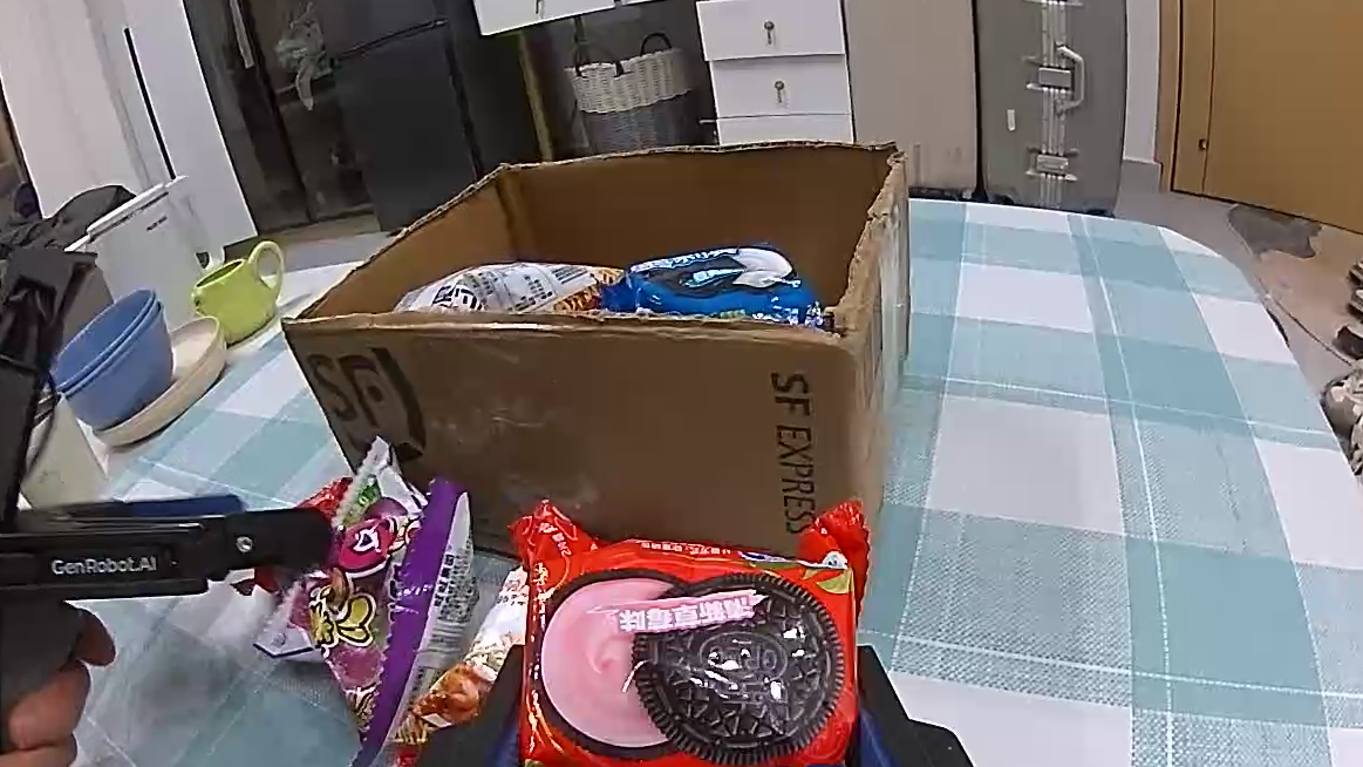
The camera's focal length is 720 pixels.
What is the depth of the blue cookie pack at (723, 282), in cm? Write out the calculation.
Real size ≈ 6.2 cm
Opposite edges: (621, 275), (808, 288)
Apparent size = sqrt((808 - 621)^2 + (288 - 275)^2) = 187 px
Distance from the camera = focal length * real size / apparent size = 720 * 6.2 / 187 = 23.9 cm
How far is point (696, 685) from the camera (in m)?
0.095
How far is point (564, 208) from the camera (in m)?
0.356
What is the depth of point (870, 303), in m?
0.183
